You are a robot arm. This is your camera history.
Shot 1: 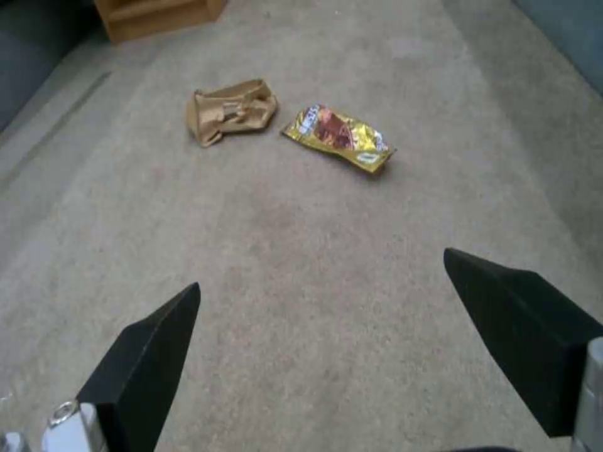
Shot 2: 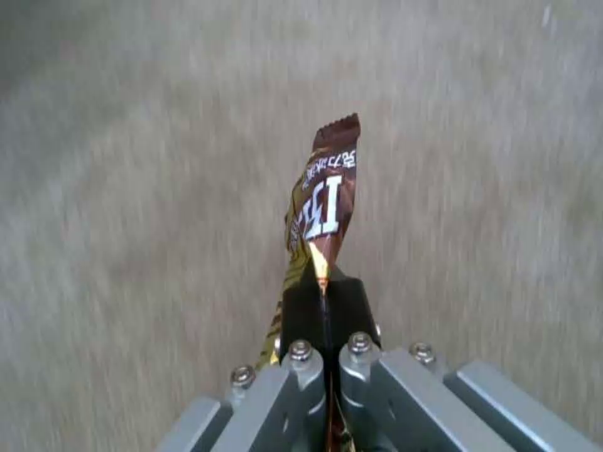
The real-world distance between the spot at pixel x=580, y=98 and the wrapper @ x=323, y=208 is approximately 0.317 m.
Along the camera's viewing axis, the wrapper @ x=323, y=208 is 0.115 m out.
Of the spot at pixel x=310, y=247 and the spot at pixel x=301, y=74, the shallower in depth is the spot at pixel x=310, y=247.
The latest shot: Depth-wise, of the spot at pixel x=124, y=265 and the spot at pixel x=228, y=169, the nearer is the spot at pixel x=124, y=265.
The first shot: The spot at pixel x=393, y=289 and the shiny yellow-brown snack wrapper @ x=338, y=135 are 0.225 m apart.
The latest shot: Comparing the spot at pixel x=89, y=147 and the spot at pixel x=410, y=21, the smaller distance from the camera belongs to the spot at pixel x=89, y=147.
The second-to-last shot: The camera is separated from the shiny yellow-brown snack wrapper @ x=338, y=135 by 0.485 m.
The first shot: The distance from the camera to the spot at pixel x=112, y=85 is 0.840 m.
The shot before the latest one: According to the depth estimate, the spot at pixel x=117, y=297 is 0.395 m from the camera.
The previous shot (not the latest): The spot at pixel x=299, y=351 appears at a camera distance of 0.308 m.
